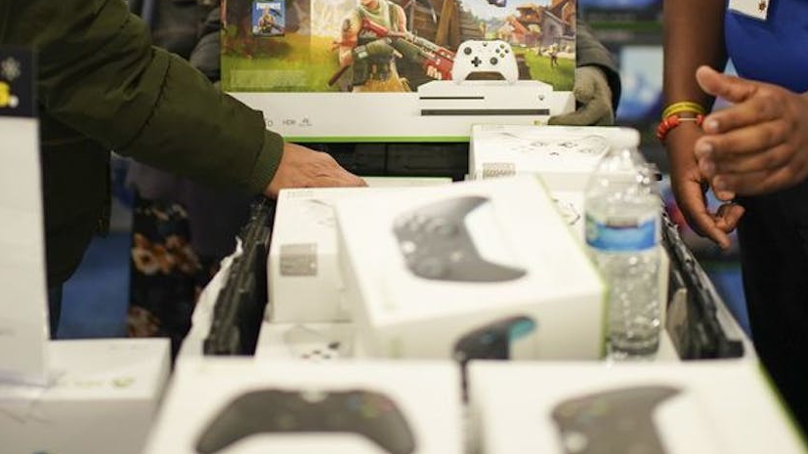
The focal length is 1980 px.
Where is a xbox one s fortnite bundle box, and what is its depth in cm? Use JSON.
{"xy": [403, 19], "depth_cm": 203.6}
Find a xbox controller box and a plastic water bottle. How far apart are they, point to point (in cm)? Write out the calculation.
Xbox controller box: at (468, 270), depth: about 154.2 cm
Plastic water bottle: at (626, 246), depth: about 160.0 cm
Offset across the image: about 13.1 cm
Depth offset = 160.0 - 154.2 = 5.8 cm
Straight-line distance = sqrt(offset across the image^2 + depth offset^2) = sqrt(13.1^2 + 5.8^2) = 14.3 cm
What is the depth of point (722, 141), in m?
1.640
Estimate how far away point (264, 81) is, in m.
2.034
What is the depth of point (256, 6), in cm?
203.6
